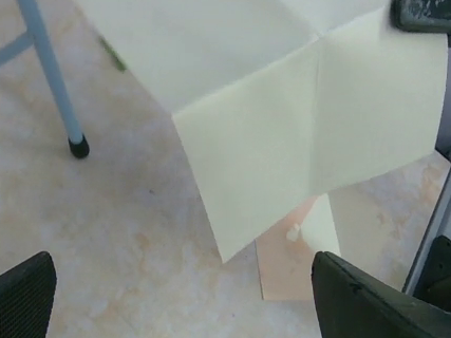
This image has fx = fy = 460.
the letter seen at (278, 78) left-right relation to gripper: right
fingertips to the envelope seen at (280, 260): 379 mm
fingers to the letter seen at (278, 78) forward along the tool axis: 77 mm
